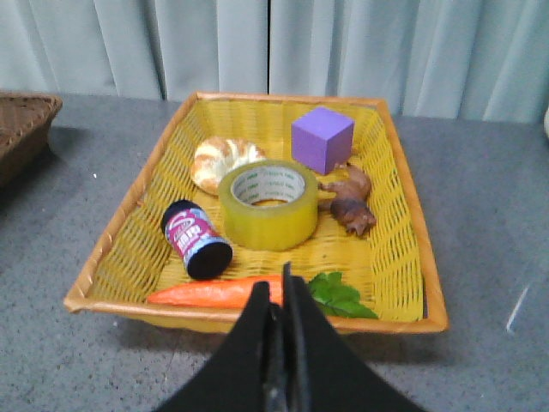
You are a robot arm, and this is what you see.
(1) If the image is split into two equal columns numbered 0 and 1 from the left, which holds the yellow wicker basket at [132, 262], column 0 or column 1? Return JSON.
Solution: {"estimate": "column 0"}
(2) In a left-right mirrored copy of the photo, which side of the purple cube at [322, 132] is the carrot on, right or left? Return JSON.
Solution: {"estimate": "right"}
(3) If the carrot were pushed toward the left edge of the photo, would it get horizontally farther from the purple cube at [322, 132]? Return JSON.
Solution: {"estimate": "yes"}
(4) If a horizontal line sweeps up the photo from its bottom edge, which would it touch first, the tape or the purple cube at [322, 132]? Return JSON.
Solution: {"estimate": "the tape"}
